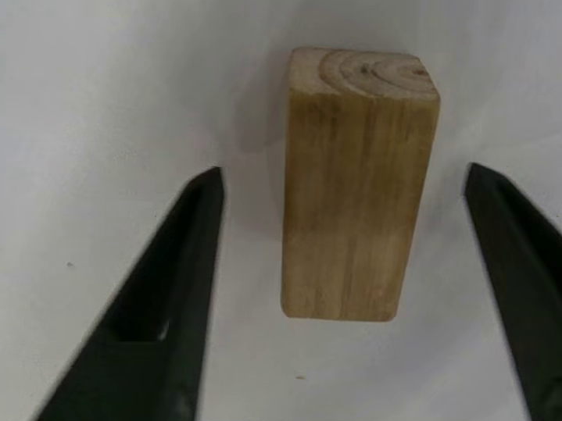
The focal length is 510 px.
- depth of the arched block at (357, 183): 10.4 centimeters.
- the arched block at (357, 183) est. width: 2.9 centimeters.
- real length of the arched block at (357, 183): 6.4 centimeters.
